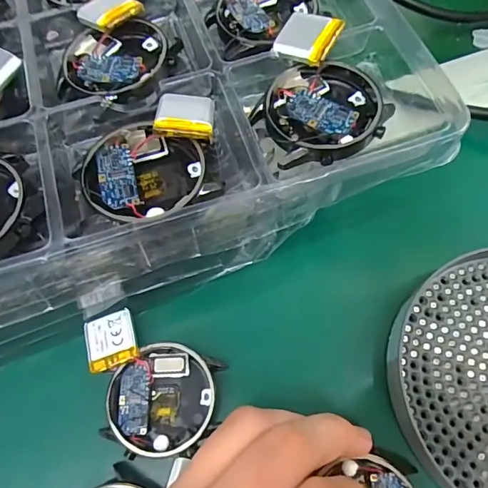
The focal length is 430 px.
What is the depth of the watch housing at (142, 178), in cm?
15.6
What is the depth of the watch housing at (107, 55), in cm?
18.3
